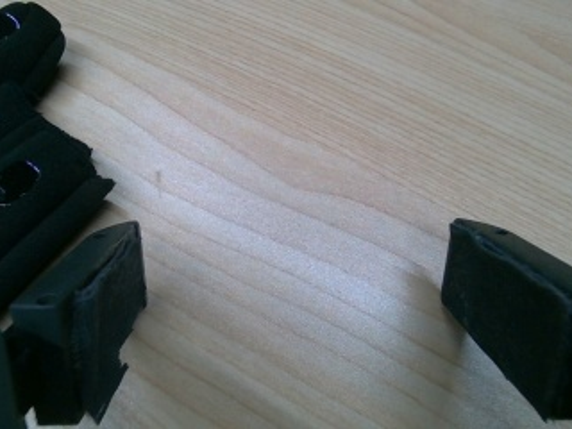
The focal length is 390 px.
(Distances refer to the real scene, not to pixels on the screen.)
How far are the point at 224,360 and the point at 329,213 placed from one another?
5.1cm

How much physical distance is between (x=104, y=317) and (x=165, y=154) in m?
0.070

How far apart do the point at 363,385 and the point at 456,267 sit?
36 millimetres

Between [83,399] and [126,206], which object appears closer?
[83,399]

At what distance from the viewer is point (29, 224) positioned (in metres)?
0.099

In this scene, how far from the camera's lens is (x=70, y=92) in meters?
0.135

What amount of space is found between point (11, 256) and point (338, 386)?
0.090 meters

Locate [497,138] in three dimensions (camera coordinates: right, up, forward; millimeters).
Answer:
(71, 26, 135)

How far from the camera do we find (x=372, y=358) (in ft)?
0.324

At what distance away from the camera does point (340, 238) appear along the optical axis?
114 millimetres

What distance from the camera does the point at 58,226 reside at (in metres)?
0.103

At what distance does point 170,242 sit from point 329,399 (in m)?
0.059

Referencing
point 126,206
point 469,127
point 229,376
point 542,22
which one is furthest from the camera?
point 542,22

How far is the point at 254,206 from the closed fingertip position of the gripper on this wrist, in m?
0.015

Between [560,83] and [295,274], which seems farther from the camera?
[560,83]

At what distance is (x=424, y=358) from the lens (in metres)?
0.100

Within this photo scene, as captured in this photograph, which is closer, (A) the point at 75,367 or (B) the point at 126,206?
(A) the point at 75,367

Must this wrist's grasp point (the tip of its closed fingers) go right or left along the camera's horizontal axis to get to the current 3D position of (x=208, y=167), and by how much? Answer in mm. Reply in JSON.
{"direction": "left", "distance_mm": 26}

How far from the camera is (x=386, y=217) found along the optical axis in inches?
4.66

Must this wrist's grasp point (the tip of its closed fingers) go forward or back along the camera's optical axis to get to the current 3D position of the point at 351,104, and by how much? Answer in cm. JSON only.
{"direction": "forward", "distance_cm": 2.6}

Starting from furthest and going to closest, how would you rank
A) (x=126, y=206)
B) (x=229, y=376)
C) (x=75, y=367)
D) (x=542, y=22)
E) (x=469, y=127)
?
1. (x=542, y=22)
2. (x=469, y=127)
3. (x=126, y=206)
4. (x=229, y=376)
5. (x=75, y=367)

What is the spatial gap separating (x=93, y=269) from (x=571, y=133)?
0.154m

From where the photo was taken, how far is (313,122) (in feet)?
0.441

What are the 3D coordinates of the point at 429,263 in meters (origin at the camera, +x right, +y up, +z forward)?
(0.040, -0.014, 0.112)

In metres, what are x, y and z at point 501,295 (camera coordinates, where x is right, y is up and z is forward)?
(0.040, -0.015, 0.074)

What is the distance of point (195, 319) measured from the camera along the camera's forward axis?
0.327 ft

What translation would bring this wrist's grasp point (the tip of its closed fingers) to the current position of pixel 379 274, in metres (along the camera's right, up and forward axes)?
(0.025, -0.010, -0.003)
